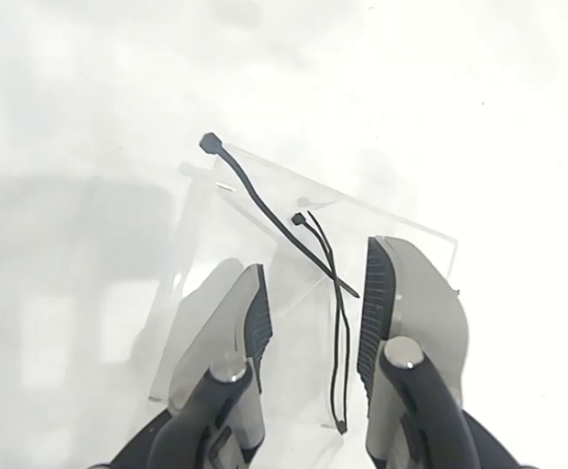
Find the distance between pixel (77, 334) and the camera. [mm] 140 mm
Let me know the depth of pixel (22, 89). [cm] 14.1 cm
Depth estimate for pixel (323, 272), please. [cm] 17.0 cm
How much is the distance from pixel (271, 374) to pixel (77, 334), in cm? 7.3 cm
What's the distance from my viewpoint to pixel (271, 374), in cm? 16.0 cm
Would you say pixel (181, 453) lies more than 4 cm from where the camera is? yes
